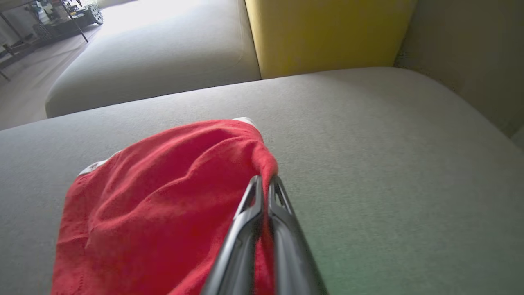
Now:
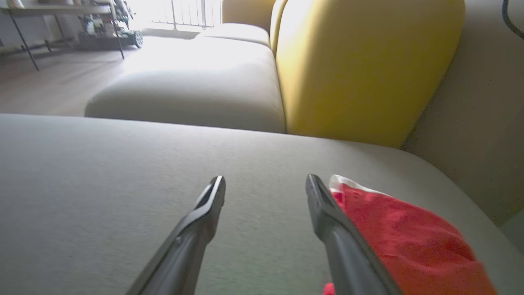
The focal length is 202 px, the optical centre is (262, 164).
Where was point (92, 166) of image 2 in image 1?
[40, 173]
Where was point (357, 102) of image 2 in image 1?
[328, 18]
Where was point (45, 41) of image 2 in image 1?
[5, 47]
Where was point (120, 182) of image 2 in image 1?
[66, 184]
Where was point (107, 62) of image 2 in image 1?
[72, 50]
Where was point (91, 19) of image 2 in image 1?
[39, 7]
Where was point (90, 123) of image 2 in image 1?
[40, 126]
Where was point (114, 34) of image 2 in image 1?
[69, 16]
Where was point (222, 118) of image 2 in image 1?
[184, 81]
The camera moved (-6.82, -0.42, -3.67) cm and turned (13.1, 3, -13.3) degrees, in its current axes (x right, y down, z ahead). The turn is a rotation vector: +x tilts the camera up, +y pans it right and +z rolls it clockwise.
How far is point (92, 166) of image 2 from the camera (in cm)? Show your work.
In image 1: (40, 173)
Lens distortion: too large to triangulate
Estimated depth ≈ 26.2 cm
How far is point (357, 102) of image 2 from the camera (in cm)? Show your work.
In image 1: (328, 18)
Lens distortion: small
Without the rotation = (328, 18) rotated by (-13.1, -3, 13.3) degrees = (332, 95)
Disparity in x = 332 - 357 = -25 px
Pixels from centre = 332 - 262 = 70 px
Depth = (focal length * move right - pixels from centre * move ahead) / disparity = (202 * (-6.82) - 70 * (-3.67)) / (-25) = (-1377.64 - (-256.9)) / (-25) = -1120.74 / (-25) = 44.8 cm
